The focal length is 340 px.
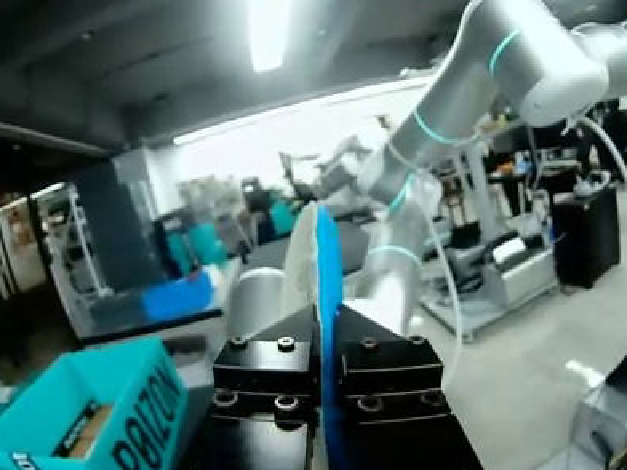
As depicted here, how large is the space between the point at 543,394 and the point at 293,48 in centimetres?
479.7

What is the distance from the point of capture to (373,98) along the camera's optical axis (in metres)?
5.309

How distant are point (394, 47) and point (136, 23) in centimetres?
399.1

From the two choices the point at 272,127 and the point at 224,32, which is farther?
the point at 272,127

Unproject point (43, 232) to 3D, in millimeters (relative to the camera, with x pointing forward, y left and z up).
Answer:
(3514, 3650, -120)

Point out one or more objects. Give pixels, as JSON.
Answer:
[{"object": "insole", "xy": [330, 322]}]

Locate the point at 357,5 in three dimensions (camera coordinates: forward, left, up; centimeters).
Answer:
(300.7, -46.2, 245.0)

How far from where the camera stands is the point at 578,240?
5.286 ft

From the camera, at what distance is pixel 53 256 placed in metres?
3.491

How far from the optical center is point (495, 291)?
71.91 inches

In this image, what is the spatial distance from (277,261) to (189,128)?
426.1 cm

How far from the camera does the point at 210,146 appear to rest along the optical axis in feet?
17.780

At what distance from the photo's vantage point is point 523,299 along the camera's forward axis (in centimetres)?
174.7

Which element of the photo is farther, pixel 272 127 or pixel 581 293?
pixel 272 127

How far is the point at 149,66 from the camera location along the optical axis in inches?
147.42

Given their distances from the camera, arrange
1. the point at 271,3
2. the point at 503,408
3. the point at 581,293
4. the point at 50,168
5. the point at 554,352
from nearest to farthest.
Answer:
the point at 503,408, the point at 554,352, the point at 581,293, the point at 271,3, the point at 50,168

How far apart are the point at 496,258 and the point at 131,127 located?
224.33 inches

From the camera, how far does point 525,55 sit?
0.926 feet
